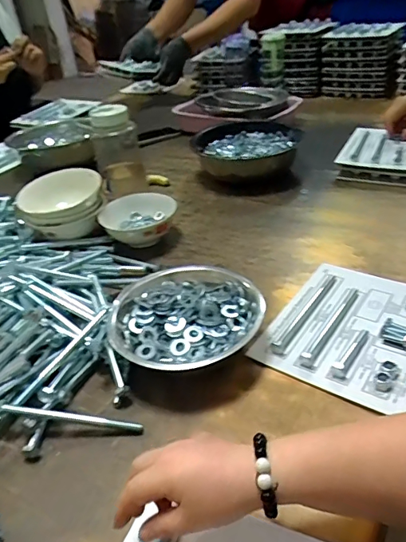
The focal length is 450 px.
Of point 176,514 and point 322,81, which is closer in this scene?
point 176,514

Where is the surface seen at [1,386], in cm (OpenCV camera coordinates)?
(-22.5, 13.0, 49.9)

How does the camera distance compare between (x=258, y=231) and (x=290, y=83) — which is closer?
(x=258, y=231)

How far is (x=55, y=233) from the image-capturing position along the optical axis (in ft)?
2.504

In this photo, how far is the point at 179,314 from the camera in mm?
574

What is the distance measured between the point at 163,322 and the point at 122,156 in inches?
15.97

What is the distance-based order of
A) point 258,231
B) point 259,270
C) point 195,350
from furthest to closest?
point 258,231 > point 259,270 > point 195,350

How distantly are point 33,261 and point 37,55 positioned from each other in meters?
1.011

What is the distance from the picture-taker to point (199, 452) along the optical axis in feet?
1.102

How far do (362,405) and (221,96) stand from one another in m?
0.994

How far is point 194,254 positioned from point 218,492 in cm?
47.7

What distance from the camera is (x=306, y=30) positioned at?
1535 mm

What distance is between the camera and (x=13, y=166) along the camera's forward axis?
1174 mm

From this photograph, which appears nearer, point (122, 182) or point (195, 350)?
point (195, 350)

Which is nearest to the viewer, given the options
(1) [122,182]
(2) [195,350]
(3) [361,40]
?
(2) [195,350]

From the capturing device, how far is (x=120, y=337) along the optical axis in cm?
53.3

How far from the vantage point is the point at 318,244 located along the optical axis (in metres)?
0.732

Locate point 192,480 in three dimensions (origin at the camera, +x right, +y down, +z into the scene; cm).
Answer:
(-0.7, 14.9, 31.4)

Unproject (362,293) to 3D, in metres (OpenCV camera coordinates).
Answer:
(0.219, 0.031, 0.609)

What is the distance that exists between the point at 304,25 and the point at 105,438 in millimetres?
1553

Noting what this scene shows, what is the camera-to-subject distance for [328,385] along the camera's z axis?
48.6 centimetres

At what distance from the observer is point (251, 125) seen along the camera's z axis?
1.067m

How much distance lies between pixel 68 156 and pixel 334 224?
0.686 m
